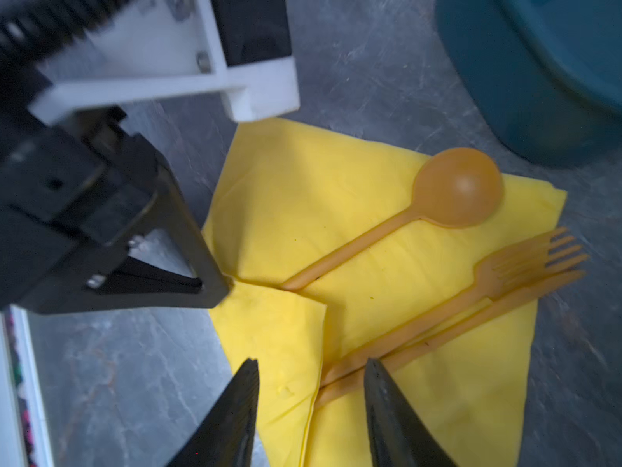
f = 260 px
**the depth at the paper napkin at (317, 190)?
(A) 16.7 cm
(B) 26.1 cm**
A

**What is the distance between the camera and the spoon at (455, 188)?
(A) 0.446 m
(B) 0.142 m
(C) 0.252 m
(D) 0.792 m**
B

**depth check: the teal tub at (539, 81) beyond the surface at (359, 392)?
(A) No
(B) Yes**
A

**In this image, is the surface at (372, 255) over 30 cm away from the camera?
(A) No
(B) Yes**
A

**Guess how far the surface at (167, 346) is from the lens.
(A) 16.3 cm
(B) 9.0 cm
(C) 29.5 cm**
A

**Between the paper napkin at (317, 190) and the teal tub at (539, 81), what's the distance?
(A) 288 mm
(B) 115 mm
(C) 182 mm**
B

